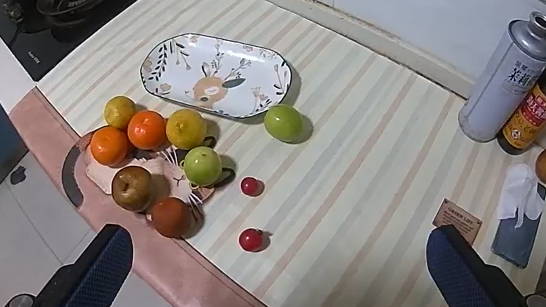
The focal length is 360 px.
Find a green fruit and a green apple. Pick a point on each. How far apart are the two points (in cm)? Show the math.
Green fruit: pixel (283, 122), depth ~ 51.7 cm
Green apple: pixel (203, 169), depth ~ 47.8 cm
Gap in the image plane ~ 12.7 cm
Depth gap = 51.7 - 47.8 = 3.9 cm
Distance = sqrt(gap in the image plane**2 + depth gap**2) = sqrt(12.7**2 + 3.9**2) = 13.3 cm
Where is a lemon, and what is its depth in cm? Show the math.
Location: (187, 130)
Opposite edges: (166, 129), (206, 129)
Span in pixels = 206 - 166 = 40 px
Real span ~ 6.0 cm
Depth = focal length * real span / span in pixels = 360 * 6.0 / 40 = 54.0 cm
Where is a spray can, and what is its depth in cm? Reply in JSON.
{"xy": [522, 52], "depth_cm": 37.9}
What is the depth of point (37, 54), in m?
0.69
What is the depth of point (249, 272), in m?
0.44
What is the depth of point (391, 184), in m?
0.51
